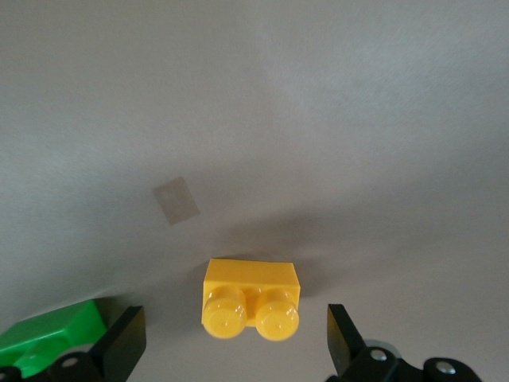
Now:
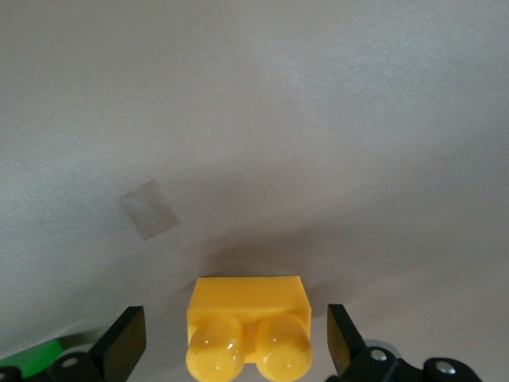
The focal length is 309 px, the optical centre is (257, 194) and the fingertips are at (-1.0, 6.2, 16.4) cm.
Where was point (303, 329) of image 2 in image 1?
[293, 301]
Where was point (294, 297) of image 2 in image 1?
[288, 278]
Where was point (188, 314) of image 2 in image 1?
[204, 285]
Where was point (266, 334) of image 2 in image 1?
[264, 303]
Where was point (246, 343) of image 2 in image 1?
[248, 310]
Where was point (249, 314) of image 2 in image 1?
[251, 287]
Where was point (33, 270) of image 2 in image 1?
[78, 242]
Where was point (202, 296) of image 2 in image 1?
[214, 272]
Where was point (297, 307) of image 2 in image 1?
[290, 285]
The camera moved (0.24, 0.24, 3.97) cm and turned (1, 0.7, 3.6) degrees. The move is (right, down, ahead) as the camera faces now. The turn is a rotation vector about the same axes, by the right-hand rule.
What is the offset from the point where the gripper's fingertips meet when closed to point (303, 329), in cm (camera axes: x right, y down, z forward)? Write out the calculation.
Match in image 1: (293, 301)
Lens distortion: small
Without the rotation = (293, 301) rotated by (-1, -0.7, -3.6) degrees = (296, 305)
Parallax in y = 305 − 329 = -24 px
Pixels from centre = 305 − 194 = 111 px
Depth = (focal length × move down − pixels from centre × move ahead) / parallax = (309 × 0.24 − 111 × 3.97) / (-24) = (74.16 − 440.67) / (-24) = -366.51 / (-24) = 15.3 cm
Right of the camera = (x − centre x) × depth / focal length = (303 − 257) × 15.3 / 309 = 2.3 cm
Down from the camera = (y − centre y) × depth / focal length = (329 − 194) × 15.3 / 309 = 6.7 cm
From the fingertips = (right, down, depth) − fingertips = (2.3, 6.7, 15.3) − (-1.0, 6.2, 16.4) = (3.3, 0.5, -1.1) cm
Between the fingers? maybe
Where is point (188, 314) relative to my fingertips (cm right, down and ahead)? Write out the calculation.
Match in image 1: (204, 285)
Lens distortion: small
Without the rotation = (204, 285) rotated by (-1, -0.7, -3.6) degrees = (206, 294)
Parallax in y = 294 − 314 = -20 px
Pixels from centre = 294 − 194 = 100 px
Depth = (focal length × move down − pixels from centre × move ahead) / parallax = (309 × 0.24 − 100 × 3.97) / (-20) = (74.16 − 397) / (-20) = -322.84 / (-20) = 16.1 cm
Right of the camera = (x − centre x) × depth / focal length = (188 − 257) × 16.1 / 309 = -3.6 cm
Down from the camera = (y − centre y) × depth / focal length = (314 − 194) × 16.1 / 309 = 6.3 cm
From the fingertips = (right, down, depth) − fingertips = (-3.6, 6.3, 16.1) − (-1.0, 6.2, 16.4) = (-2.6, 0.1, -0.3) cm
Between the fingers? maybe
